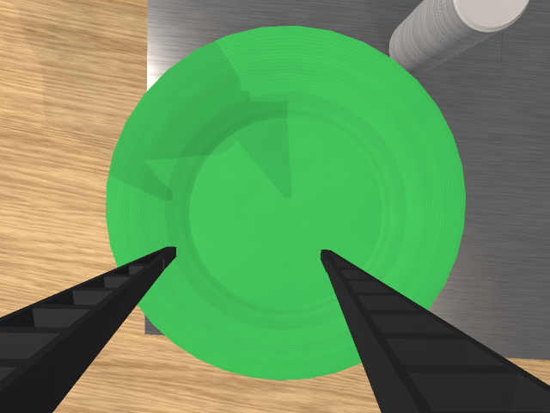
distance camera to the spot at pixel (351, 257):
18.6 cm
depth order the cylinder seen at (449, 30) vs the plate seen at (280, 192) - farther:
the plate
shallower of the spot at pixel (265, 15) and the spot at pixel (445, 312):
the spot at pixel (265, 15)
range to the spot at pixel (385, 49):
16.9 cm
